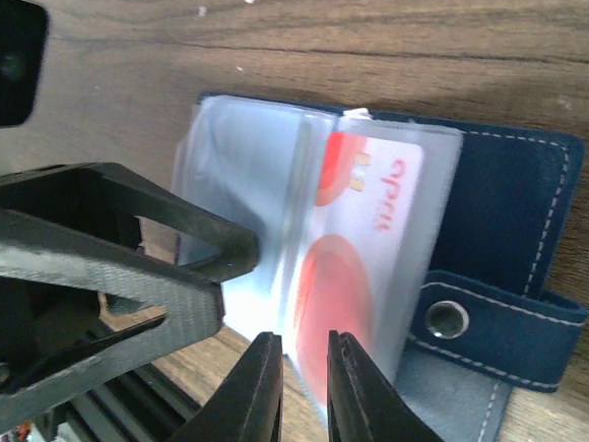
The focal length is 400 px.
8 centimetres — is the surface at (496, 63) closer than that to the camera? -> no
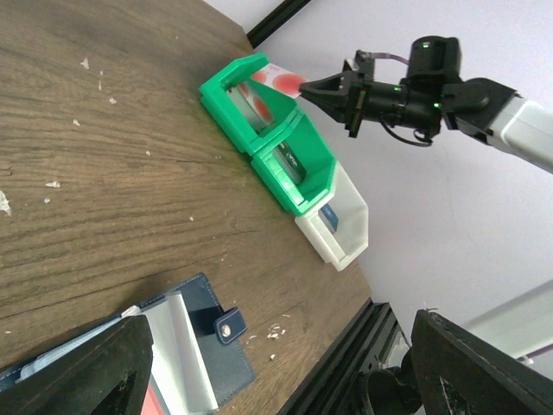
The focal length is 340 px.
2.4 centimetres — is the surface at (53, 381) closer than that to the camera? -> no
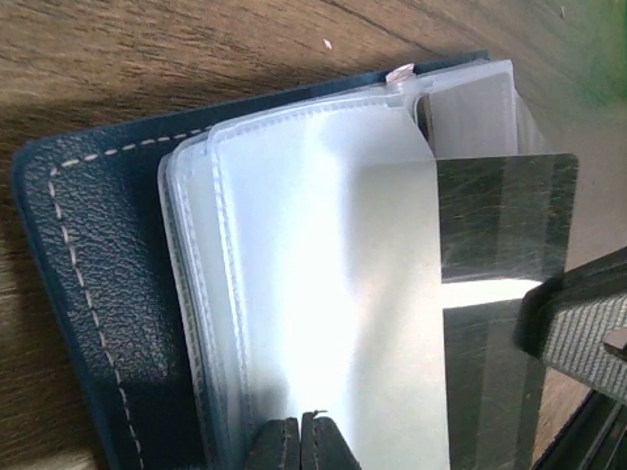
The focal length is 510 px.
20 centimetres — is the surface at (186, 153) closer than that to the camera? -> yes
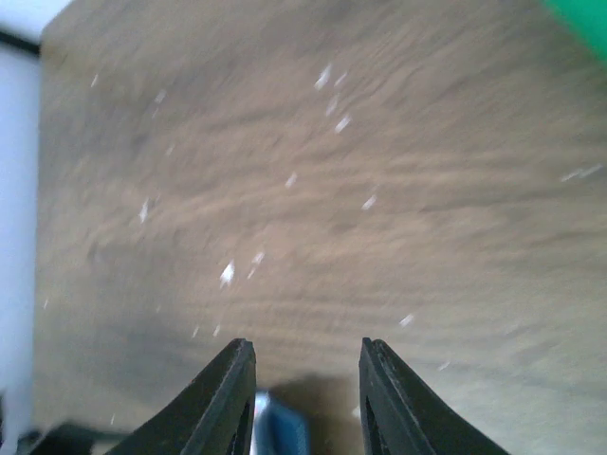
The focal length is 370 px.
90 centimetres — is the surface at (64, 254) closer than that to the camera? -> yes
